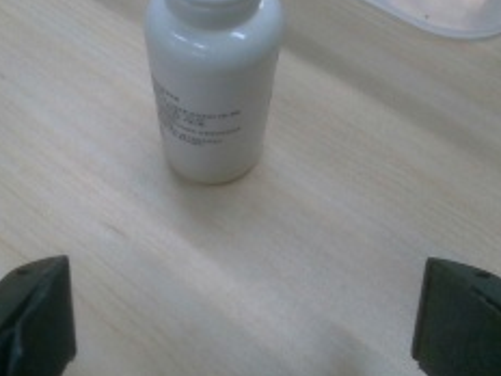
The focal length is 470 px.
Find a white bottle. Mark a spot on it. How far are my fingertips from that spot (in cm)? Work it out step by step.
Where the fingertips would meet: pixel (237, 277), depth ≈ 11.2 cm
White bottle: pixel (212, 29), depth ≈ 9.5 cm
Ahead = object depth - fingertip depth = 9.5 - 11.2 = -1.7 cm
Right of the fingertips ≈ -0.6 cm
Down from the fingertips ≈ -5.1 cm
Total distance = √(ahead² + right² + down²) = √((-1.7)² + (-0.6)² + (-5.1)²) = 5.4 cm
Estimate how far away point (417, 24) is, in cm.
16.2
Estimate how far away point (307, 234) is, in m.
0.135
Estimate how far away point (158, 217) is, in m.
0.138
